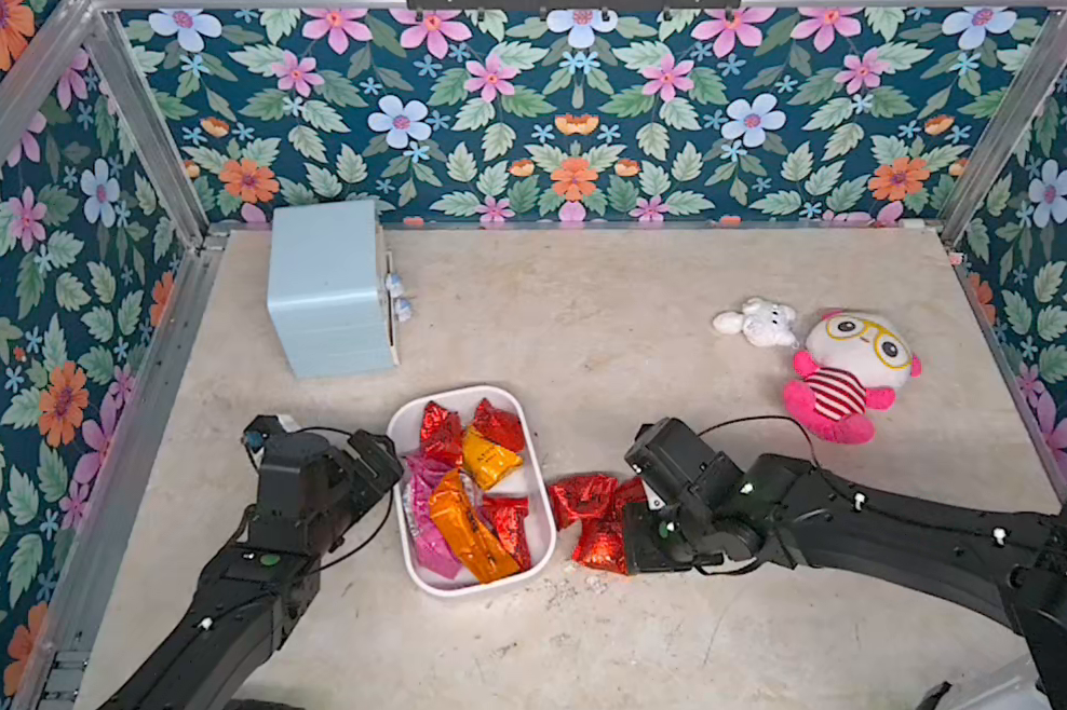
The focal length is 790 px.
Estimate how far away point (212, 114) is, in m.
1.108
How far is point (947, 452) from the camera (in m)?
0.993
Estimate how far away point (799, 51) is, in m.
1.037
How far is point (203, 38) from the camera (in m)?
1.014
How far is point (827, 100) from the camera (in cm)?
109.8
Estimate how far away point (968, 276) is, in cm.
122.0
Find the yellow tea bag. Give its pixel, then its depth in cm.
(490, 465), 92.1 cm
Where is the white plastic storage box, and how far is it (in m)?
(478, 507), 0.895 m
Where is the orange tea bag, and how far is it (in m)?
(449, 504), 0.867 m
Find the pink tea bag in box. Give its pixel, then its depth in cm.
(432, 549), 85.3 cm
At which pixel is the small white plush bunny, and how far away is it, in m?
(761, 321), 1.065 m
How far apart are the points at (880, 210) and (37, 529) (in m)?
1.239
